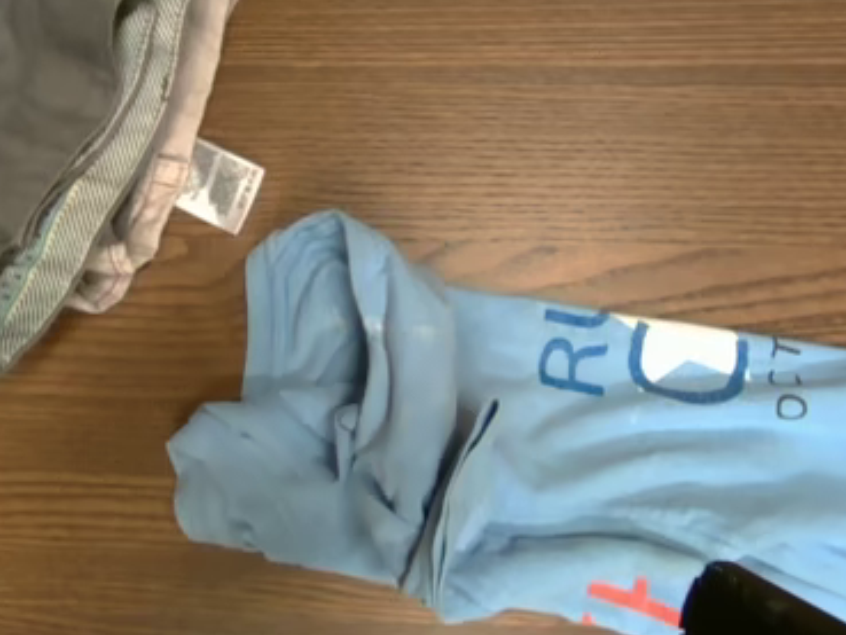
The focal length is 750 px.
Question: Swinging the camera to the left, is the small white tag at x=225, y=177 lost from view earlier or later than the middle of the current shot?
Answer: later

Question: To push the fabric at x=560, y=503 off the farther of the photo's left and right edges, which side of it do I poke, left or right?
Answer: right

